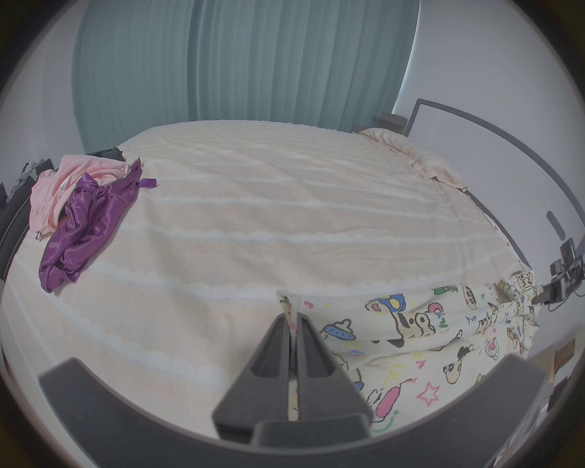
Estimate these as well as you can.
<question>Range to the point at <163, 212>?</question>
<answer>I'd estimate 8.1 inches.</answer>
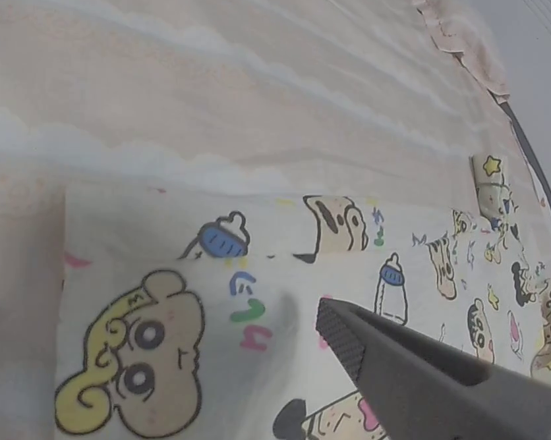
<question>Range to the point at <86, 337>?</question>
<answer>I'd estimate 3.2 inches.</answer>
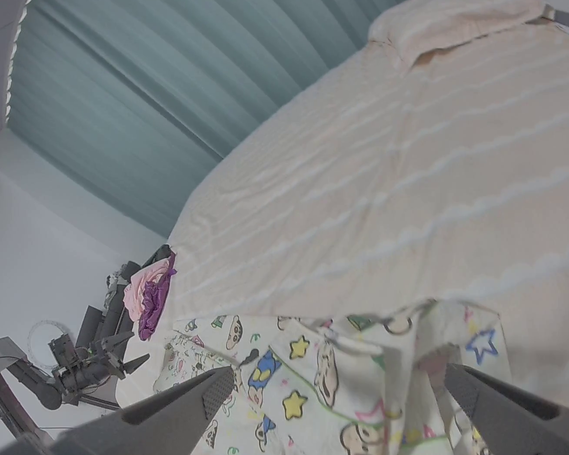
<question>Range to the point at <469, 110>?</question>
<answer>I'd estimate 9.0 inches.</answer>
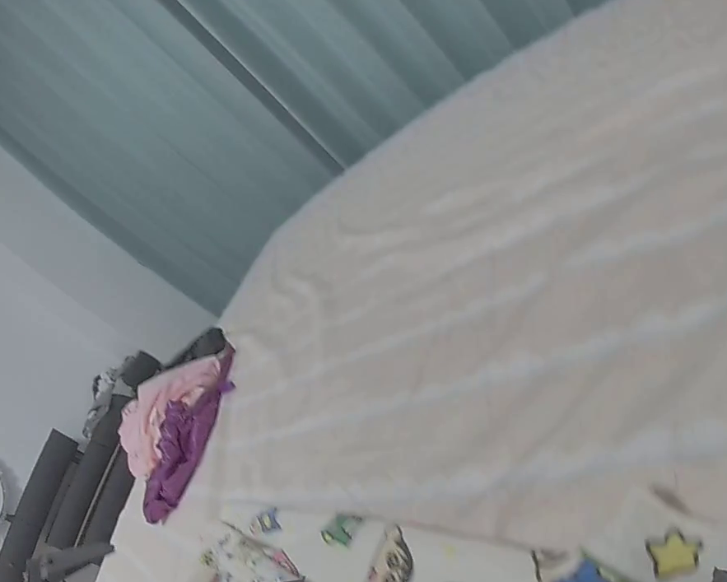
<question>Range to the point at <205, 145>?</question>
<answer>I'd estimate 75.9 inches.</answer>
